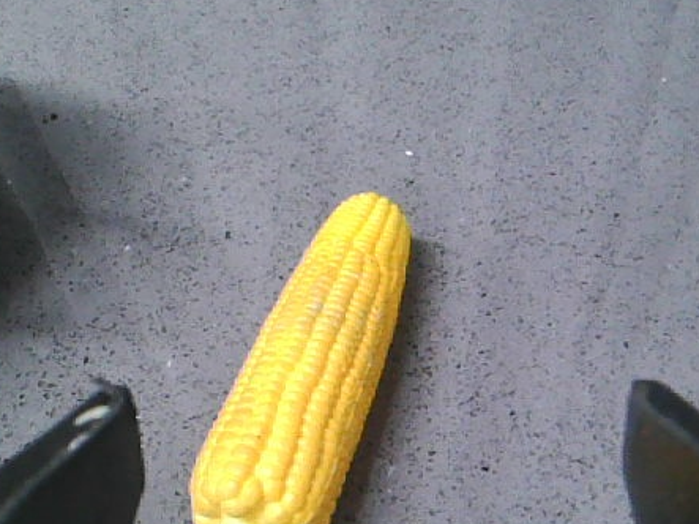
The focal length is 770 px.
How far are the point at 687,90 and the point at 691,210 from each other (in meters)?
0.102

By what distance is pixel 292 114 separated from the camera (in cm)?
44.3

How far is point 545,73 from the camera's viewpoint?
45.8cm

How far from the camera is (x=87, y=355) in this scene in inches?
13.32

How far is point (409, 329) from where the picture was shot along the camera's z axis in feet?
1.108

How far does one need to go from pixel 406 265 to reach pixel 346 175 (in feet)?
0.231

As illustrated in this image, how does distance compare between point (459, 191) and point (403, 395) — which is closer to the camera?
point (403, 395)

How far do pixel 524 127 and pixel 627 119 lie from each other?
0.191 feet

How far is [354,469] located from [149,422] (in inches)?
3.32

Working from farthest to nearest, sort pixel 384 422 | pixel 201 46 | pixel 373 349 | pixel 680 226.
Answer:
pixel 201 46 > pixel 680 226 > pixel 384 422 > pixel 373 349

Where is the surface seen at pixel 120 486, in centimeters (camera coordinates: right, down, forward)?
(-2.7, 2.7, 9.6)

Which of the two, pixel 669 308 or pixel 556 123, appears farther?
pixel 556 123

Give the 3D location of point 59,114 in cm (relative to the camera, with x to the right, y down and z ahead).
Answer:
(-16.7, -8.5, 45.2)

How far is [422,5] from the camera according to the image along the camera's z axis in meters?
0.517

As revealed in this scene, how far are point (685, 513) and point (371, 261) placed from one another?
22.3 centimetres

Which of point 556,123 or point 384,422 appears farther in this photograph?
point 556,123

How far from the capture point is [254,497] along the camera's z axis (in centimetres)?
24.1

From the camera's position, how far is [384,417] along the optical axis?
0.310m

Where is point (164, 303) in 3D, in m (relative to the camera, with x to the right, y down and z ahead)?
(-0.083, 0.019, 0.354)

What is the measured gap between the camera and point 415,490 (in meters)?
0.289

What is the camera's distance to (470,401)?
1.026 ft

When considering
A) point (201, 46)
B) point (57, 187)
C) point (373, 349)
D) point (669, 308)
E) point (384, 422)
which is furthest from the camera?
point (201, 46)

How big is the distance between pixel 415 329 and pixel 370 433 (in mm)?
53
